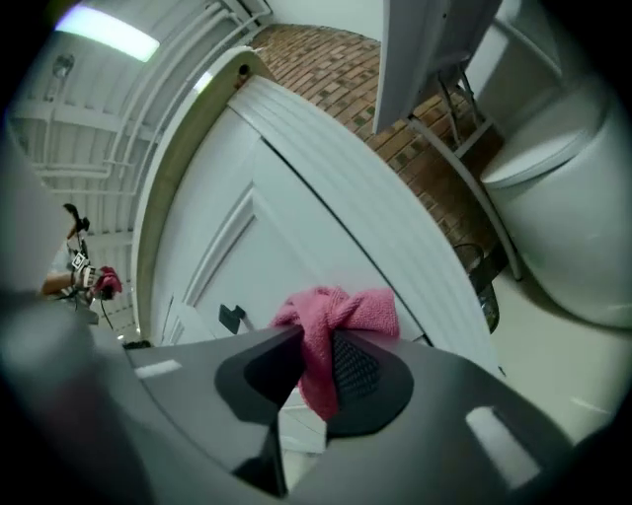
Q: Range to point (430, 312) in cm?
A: The depth is 9.7 cm.
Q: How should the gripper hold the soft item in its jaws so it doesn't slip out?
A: Pinch a thick fold firmly.
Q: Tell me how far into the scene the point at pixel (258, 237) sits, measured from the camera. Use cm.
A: About 13.2 cm.
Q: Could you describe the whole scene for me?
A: A gripper holds a bunched pink cloth in front of a white panelled door with a dark handle. A white toilet stands to the right, and there is a brick-patterned surface near the top. Pipes and a bright light can be seen on the white ceiling at the upper left.
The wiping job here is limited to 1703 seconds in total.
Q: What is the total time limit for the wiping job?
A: The wiping job is limited to 1703 seconds.
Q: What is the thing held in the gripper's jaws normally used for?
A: It is a cloth, normally used for wiping or drying surfaces.
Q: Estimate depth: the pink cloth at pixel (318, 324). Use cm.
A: The depth is 9.3 cm.
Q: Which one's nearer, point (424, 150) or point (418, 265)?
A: Point (418, 265) is nearer.
